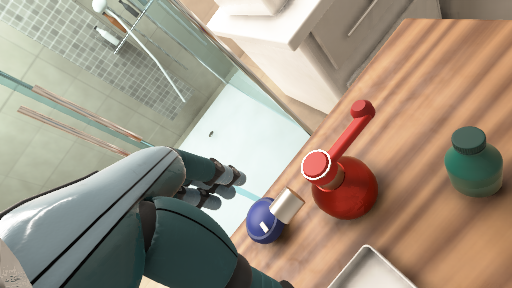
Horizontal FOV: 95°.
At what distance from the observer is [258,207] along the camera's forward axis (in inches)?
21.37

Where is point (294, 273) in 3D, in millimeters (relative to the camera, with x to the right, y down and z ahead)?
(77, 260, 475)

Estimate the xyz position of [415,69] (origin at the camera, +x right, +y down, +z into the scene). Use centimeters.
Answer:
(34.0, -15.9, 50.6)

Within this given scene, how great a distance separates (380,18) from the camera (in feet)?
3.470

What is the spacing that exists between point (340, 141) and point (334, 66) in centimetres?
74.8

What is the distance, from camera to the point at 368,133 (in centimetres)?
50.9

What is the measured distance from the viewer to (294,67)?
3.961 feet

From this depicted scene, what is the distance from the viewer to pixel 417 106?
0.468 metres

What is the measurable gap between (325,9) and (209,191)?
845mm

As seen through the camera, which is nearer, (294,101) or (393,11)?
(393,11)

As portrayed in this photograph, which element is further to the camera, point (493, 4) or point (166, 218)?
point (493, 4)

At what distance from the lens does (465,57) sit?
451mm

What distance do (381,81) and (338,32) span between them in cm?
50.8

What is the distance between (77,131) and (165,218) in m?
0.962

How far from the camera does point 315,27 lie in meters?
0.893

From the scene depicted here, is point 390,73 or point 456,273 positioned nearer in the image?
point 456,273

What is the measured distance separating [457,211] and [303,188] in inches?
10.81

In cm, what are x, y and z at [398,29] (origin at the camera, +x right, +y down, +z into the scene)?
(35.1, -28.2, 58.3)

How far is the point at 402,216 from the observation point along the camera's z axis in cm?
40.0

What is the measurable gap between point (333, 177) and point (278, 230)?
0.621ft

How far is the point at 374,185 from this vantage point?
1.418 ft

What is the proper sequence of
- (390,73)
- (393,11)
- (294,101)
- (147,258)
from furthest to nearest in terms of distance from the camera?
(294,101) > (393,11) > (390,73) > (147,258)

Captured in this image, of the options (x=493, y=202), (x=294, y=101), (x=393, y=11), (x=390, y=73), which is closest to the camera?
(x=493, y=202)
